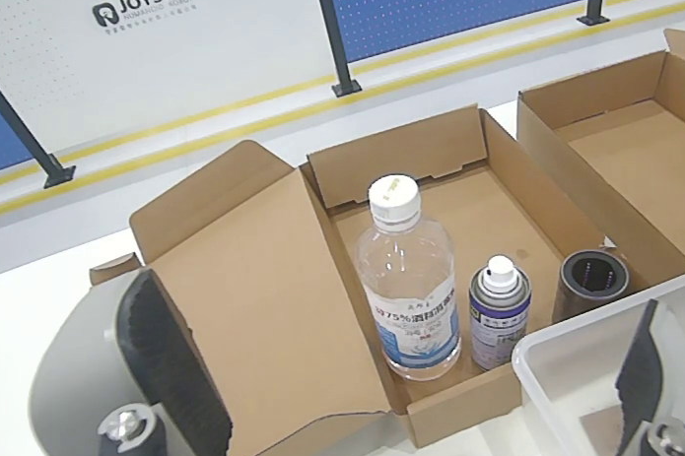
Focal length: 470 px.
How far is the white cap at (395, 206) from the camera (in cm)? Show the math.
Real size ≈ 3.2 cm
Opposite edges: (390, 175), (399, 227)
Apparent size = √((399 − 390)² + (227 − 175)²) = 53 px
Depth = focal length × real size ÷ apparent size = 470 × 3.2 ÷ 53 = 28.4 cm
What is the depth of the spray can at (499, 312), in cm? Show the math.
Real size ≈ 4.1 cm
Opposite edges: (470, 312), (528, 312)
Apparent size = 528 − 470 = 58 px
Depth = focal length × real size ÷ apparent size = 470 × 4.1 ÷ 58 = 33.2 cm
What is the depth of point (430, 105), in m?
2.163
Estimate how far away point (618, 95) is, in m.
0.600
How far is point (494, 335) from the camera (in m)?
0.356
